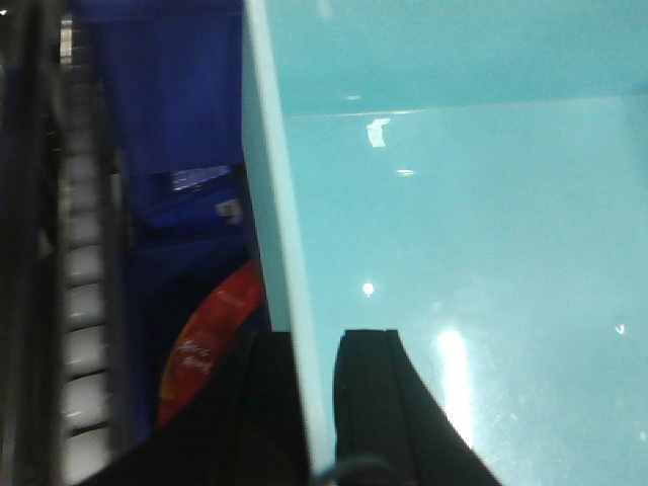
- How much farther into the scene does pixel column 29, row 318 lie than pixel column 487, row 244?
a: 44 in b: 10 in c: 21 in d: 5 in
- d
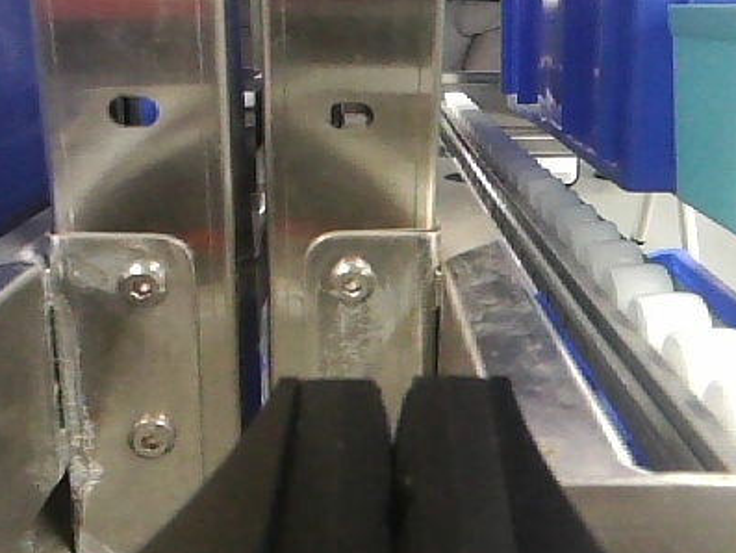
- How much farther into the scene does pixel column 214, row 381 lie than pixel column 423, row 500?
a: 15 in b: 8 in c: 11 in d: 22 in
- b
